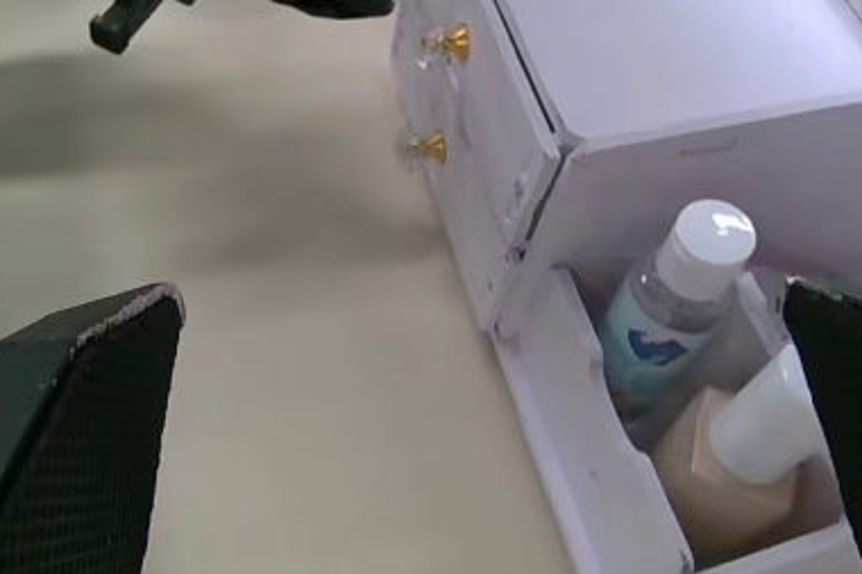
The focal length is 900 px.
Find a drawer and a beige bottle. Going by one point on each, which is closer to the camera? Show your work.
Drawer: pixel (506, 132), depth ≈ 29.5 cm
Beige bottle: pixel (729, 461), depth ≈ 24.9 cm
Depths: 24.9 < 29.5
Closer: beige bottle
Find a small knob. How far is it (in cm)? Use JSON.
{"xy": [445, 44], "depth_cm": 32.6}
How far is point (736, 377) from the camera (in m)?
0.268
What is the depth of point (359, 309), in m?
0.355
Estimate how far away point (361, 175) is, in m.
0.394
